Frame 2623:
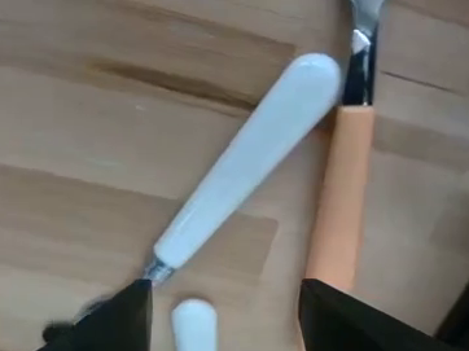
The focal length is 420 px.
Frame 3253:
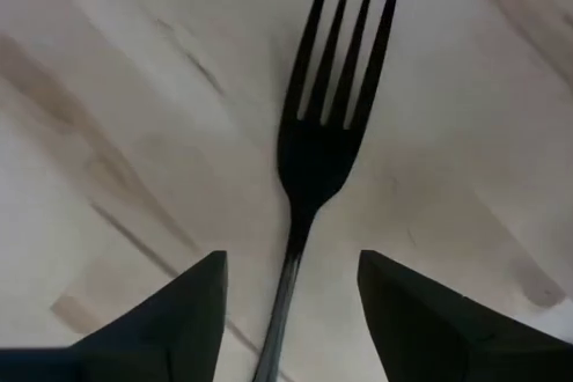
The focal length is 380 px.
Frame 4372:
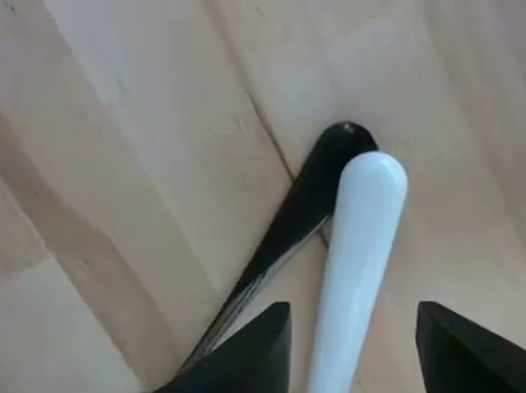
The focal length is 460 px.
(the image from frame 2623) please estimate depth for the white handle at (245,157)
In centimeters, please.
13.4cm
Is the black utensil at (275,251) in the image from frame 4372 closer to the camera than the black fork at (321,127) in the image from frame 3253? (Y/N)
N
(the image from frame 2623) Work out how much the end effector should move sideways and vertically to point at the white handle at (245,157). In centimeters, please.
Right 0.5cm, up 3.0cm
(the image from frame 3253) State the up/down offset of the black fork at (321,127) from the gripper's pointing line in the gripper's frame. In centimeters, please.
Up 3.9cm
